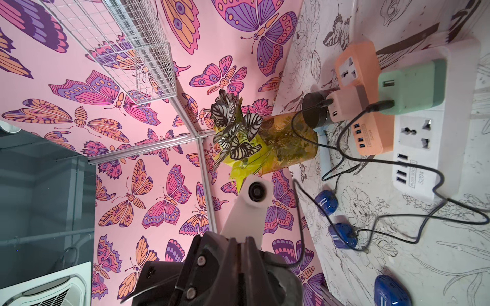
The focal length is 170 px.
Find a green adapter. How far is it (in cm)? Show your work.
Location: (411, 85)
Edges: (409, 66), (418, 110)
Size in the image = sqrt((418 - 409)^2 + (110 - 66)^2) = 45 px
Actual size ≈ 4.0 cm
Depth = focal length * actual size / size in the image = 170 * 4.0 / 45 = 15.1 cm
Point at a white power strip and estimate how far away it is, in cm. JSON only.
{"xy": [434, 127], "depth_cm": 17.7}
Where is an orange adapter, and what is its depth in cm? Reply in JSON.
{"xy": [347, 104], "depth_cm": 24.4}
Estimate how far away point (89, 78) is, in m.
0.499
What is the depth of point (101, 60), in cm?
45.9
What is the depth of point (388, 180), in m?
0.281
